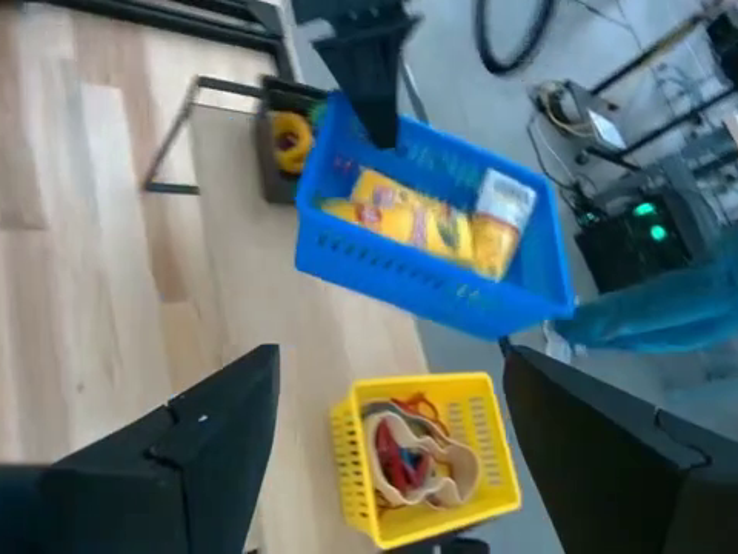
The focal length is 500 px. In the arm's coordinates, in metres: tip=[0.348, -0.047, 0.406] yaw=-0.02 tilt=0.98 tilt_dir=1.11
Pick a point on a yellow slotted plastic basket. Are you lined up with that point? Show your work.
Yellow slotted plastic basket: at (460, 393)
Where the gripper would land, going straight down: (94, 497)
Error right in the picture ≈ 0.252 m
Error up in the picture ≈ 0.084 m
Picture right, in the arm's axes = (cos(yaw), sin(yaw)) = (cos(-0.02), sin(-0.02)) = (1.000, -0.020)
Picture up, in the arm's axes = (-sin(yaw), cos(yaw)) = (0.020, 1.000)
Move = error right × picture right + error up × picture up = 0.252 × (1.000, -0.020) + 0.084 × (0.020, 1.000) = (0.254, 0.079) m
New position = tip + move = (0.348, -0.047) + (0.254, 0.079) = (0.602, 0.032) m
Distance to move = √(0.254² + 0.079²) = 0.266 m
Lined up (within 0.02 m)? 0.266 ≥ 0.02, so no
